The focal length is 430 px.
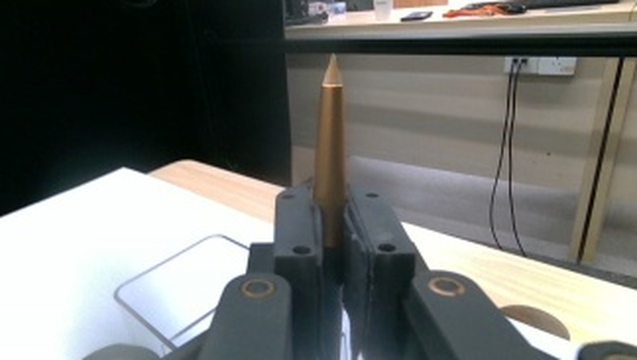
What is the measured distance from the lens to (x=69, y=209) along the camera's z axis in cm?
49.7

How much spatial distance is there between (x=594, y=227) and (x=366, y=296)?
1.466 metres

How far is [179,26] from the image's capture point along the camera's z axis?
4.808 feet

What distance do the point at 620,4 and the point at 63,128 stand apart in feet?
5.228

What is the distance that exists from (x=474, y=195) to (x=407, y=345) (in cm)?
158.7

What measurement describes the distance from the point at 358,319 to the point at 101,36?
5.023ft

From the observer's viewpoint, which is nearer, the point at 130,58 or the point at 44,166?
the point at 44,166

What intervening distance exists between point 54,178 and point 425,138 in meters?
1.232

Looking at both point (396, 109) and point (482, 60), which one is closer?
point (482, 60)

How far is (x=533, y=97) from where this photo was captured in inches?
49.09

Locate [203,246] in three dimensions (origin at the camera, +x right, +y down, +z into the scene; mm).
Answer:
(-58, 34, 211)

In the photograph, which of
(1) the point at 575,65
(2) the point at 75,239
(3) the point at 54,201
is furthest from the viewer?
(1) the point at 575,65

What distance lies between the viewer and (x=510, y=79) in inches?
49.81

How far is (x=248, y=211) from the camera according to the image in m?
0.493

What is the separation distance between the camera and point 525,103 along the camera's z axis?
1264mm

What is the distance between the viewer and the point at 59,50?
1.257 m

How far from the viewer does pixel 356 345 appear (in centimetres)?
8.6

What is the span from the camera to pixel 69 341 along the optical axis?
29.3cm

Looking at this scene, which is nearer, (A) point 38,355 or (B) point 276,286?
(B) point 276,286

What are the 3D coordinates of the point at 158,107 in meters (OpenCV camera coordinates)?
(-0.594, -0.269, 1.552)

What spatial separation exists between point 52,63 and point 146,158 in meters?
0.437

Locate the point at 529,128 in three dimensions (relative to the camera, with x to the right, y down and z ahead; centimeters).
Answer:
(61.1, -14.7, 128.5)

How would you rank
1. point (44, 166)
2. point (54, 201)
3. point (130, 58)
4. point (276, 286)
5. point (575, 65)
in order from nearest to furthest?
1. point (276, 286)
2. point (54, 201)
3. point (575, 65)
4. point (44, 166)
5. point (130, 58)
